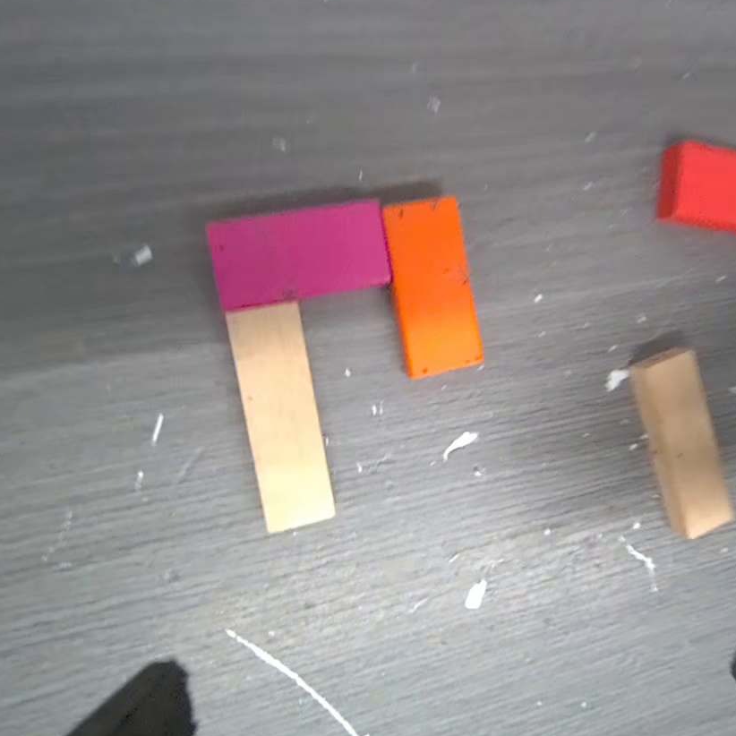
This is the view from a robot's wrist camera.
the tan bar located at (280,419) width across = 2.5 cm.
direct distance the magenta bar located at (295,253)–the orange bar located at (432,286) = 4.9 cm.
real length of the tan bar located at (280,419) = 7.3 cm.
the orange bar located at (432,286)_width = 2.9 cm.
